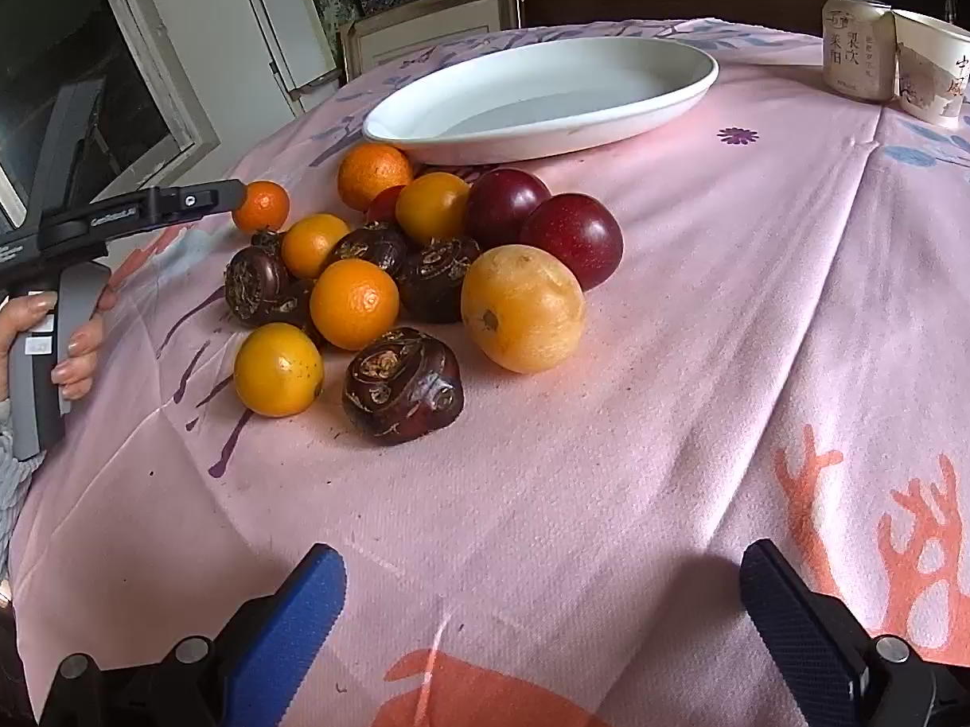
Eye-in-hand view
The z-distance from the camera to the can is twenty-five centimetres.
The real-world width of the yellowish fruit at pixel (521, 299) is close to four centimetres.
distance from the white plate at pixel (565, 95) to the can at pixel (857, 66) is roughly twenty-four centimetres
